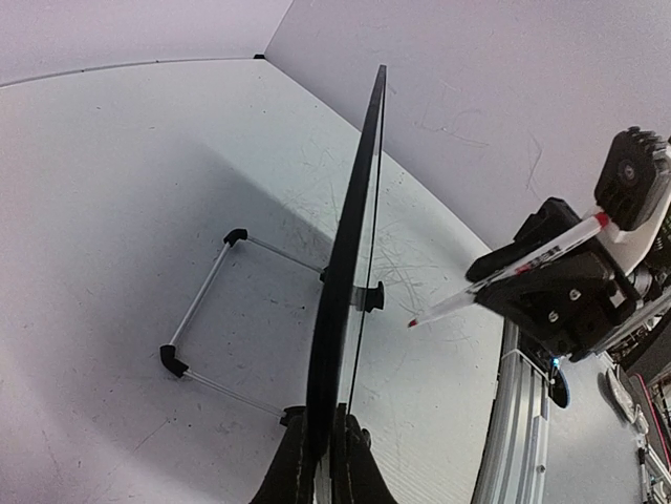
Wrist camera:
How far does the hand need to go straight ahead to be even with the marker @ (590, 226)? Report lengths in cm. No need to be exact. approx. 9 cm
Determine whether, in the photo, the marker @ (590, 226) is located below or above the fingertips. above
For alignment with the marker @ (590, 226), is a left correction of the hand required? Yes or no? no
